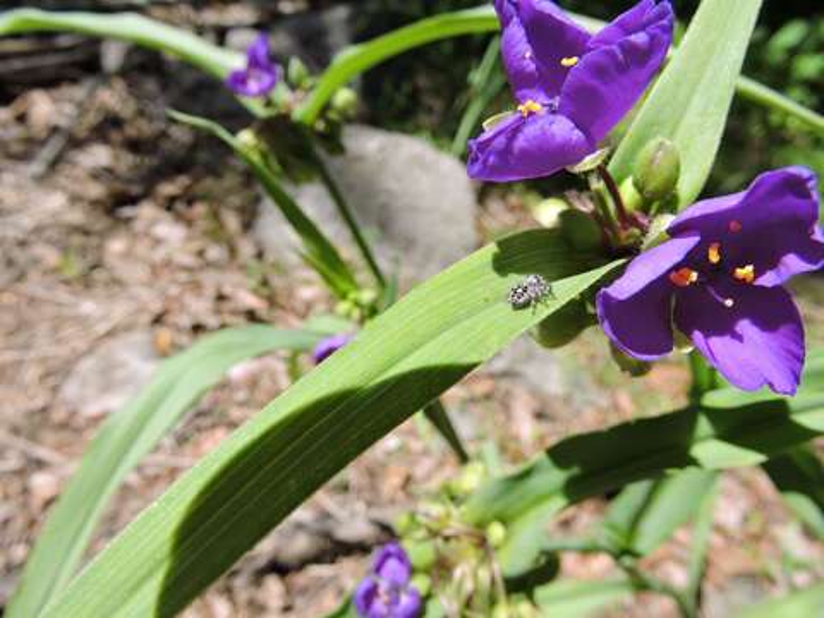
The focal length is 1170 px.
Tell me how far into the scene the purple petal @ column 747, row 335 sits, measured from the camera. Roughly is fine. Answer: 14 centimeters
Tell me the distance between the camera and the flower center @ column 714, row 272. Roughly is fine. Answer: 14 centimeters
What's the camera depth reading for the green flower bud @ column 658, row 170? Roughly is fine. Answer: 15 centimeters
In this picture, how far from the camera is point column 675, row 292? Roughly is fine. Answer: 14 centimeters
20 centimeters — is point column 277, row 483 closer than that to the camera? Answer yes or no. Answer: yes
